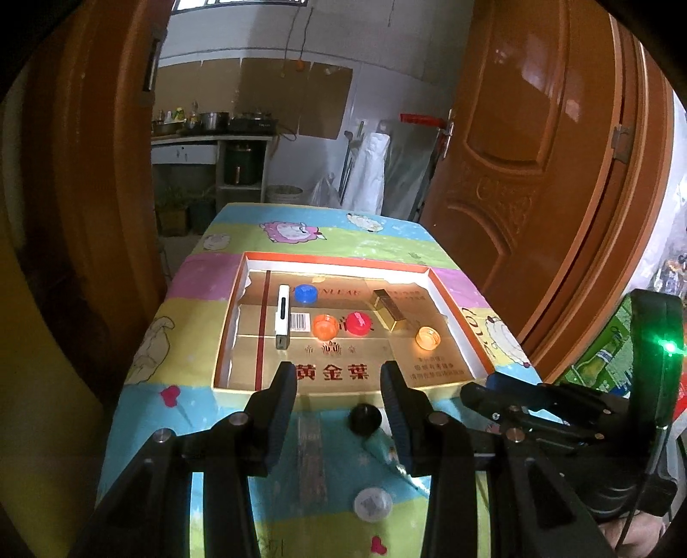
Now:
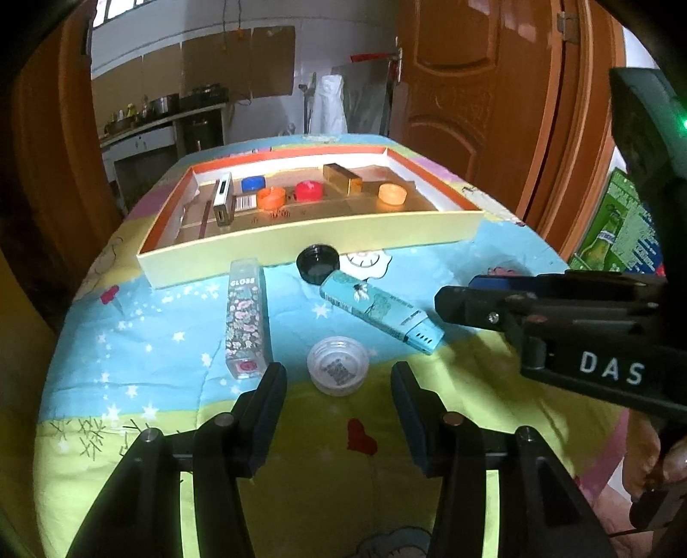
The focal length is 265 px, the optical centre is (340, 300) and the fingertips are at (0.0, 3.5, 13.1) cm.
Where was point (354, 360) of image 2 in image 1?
[383, 503]
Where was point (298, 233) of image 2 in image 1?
[353, 399]
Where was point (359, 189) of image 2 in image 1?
[401, 328]
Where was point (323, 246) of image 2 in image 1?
[371, 408]
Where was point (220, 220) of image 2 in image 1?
[279, 345]
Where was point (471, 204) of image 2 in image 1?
[490, 361]
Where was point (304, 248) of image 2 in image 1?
[355, 406]
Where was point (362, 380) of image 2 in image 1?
[386, 515]
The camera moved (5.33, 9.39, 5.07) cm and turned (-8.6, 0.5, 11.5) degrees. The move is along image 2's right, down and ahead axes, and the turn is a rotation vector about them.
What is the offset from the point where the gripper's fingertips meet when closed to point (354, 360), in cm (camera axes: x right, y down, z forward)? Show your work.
In image 1: (383, 503)
Lens distortion: too large to triangulate
Estimated depth ≈ 13.2 cm
Right of the camera = (x − centre x) × depth / focal length = (354 − 340) × 13.2 / 265 = 0.7 cm
Down from the camera = (y − centre y) × depth / focal length = (360 − 300) × 13.2 / 265 = 3.0 cm
Offset = (right, down, depth) − fingertips = (0.7, 3.0, 13.2) − (0.0, 3.5, 13.1) = (0.7, -0.5, 0.1) cm
Would the fingertips close on that exact spot? yes
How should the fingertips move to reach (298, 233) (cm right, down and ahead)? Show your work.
In image 1: (353, 399)
Lens distortion: small
Without the rotation = (353, 399) rotated by (8.6, -0.5, -11.5) degrees = (365, 352)
Disparity in y = 352 − 233 = 119 px
Pixels from centre = 352 − 300 = 52 px
Depth = (focal length × move down − pixels from centre × move ahead) / disparity = (265 × 9.39 − 52 × 5.07) / 119 = (2488.35 − 263.64) / 119 = 2224.71 / 119 = 18.7 cm
Right of the camera ≈ -3.1 cm
Down from the camera ≈ -4.9 cm
Offset = (right, down, depth) − fingertips = (-3.1, -4.9, 18.7) − (0.0, 3.5, 13.1) = (-3.1, -8.4, 5.6) cm
Would the fingertips close on that exact spot? no
